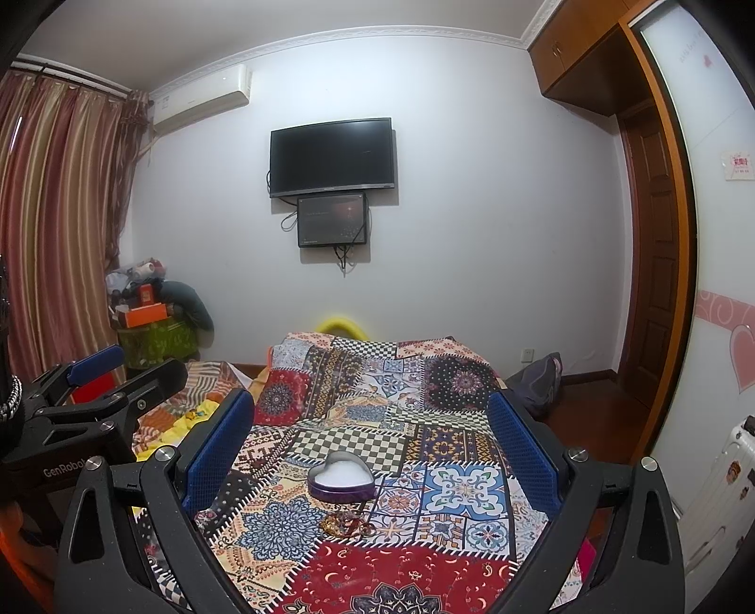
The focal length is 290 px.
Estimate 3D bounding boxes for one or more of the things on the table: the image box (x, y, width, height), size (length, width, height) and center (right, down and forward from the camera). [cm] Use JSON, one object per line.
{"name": "purple heart-shaped box", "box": [308, 451, 68, 53], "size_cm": [9.8, 9.3, 3.8], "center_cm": [-5.8, 26.4, 39.6]}

